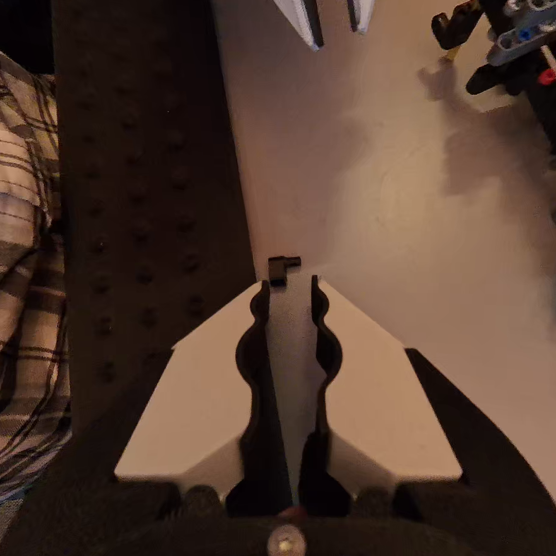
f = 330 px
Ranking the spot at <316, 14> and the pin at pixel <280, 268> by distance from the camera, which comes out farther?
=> the pin at pixel <280, 268>
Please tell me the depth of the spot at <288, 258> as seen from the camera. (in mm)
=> about 172 millimetres
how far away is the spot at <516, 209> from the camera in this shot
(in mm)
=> about 162 millimetres
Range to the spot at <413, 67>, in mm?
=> about 194 millimetres
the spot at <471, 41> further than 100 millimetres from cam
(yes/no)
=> yes
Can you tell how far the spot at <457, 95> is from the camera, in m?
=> about 0.184 metres
